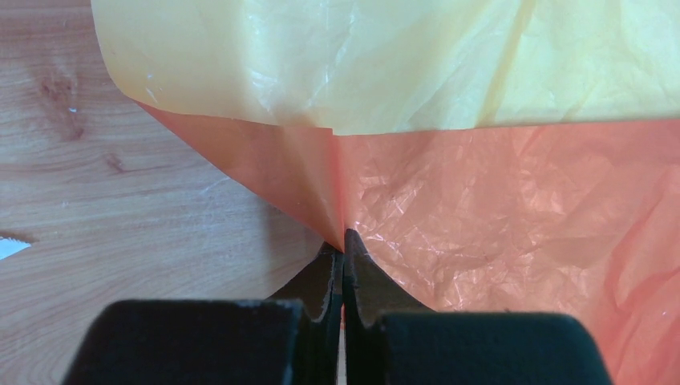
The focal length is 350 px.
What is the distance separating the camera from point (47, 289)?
14.6 cm

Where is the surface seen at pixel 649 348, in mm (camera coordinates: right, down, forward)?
(172, 86, 194)

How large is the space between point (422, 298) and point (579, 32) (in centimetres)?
15.4

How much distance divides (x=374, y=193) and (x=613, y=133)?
13.1 centimetres

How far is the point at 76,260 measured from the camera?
147mm

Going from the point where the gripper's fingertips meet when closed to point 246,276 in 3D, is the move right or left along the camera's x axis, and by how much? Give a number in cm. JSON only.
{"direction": "left", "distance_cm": 4.4}

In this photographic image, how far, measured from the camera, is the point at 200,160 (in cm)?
15.0

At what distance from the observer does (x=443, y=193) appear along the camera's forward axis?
6.54 inches

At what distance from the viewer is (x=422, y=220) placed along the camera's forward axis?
0.166m

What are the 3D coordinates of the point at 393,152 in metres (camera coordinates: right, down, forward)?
(0.022, -0.020, 0.162)

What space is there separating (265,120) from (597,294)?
0.194 metres

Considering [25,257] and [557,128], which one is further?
[557,128]

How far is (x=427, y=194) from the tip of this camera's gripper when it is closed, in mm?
47

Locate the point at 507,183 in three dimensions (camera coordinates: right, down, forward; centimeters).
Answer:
(8.0, -0.6, 17.0)

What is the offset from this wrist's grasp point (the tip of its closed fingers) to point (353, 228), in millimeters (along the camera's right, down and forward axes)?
(5, -3, 11)

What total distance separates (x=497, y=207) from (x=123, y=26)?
0.604 feet

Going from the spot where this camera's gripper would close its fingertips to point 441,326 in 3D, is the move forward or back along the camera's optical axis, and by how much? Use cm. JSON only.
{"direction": "back", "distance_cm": 11.8}

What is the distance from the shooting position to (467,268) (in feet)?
0.563

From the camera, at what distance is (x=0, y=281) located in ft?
0.468

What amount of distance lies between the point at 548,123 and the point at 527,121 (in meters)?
0.012

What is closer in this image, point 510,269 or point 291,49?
point 291,49

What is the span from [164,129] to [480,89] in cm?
14.5

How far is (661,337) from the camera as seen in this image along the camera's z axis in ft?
0.638

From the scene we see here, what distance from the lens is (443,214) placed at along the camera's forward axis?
16.7 cm
